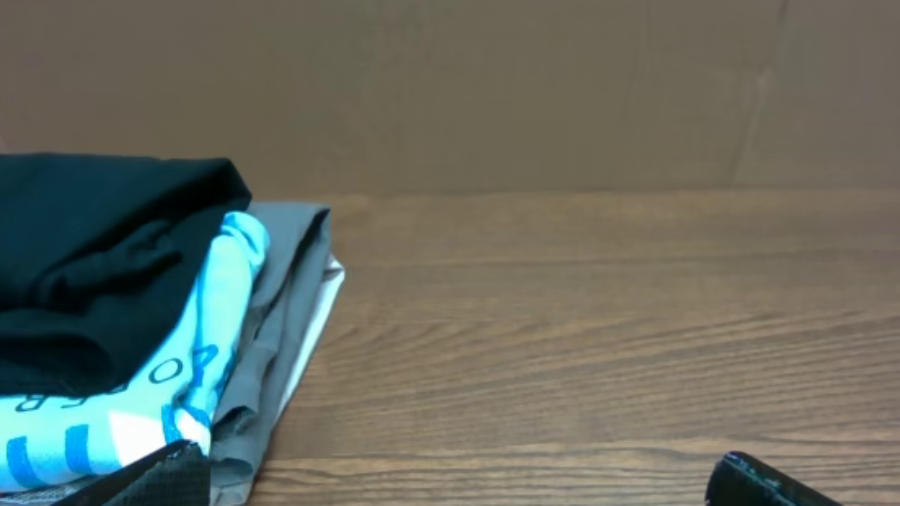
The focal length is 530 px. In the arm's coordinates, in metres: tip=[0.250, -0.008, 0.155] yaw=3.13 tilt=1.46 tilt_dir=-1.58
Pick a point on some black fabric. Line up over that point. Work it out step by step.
Black fabric: at (79, 232)
Spot straight below the gripper: below the image
Error right in the image ≈ -0.198 m
Error up in the image ≈ 0.179 m
Image right, in the arm's axes = (cos(yaw), sin(yaw)) = (cos(3.13), sin(3.13)) = (-1.000, 0.012)
Image up, in the arm's axes = (-sin(yaw), cos(yaw)) = (-0.012, -1.000)
Move = error right · image right + error up · image up = -0.198 · (-1.000, 0.012) + 0.179 · (-0.012, -1.000) = (0.196, -0.181) m
Goal = tip + move = (0.250, -0.008) + (0.196, -0.181) = (0.446, -0.189) m
Length of the move = √(0.196² + (-0.181)²) = 0.267 m
Lined up already (within 0.02 m)? 0.267 ≥ 0.02, so no
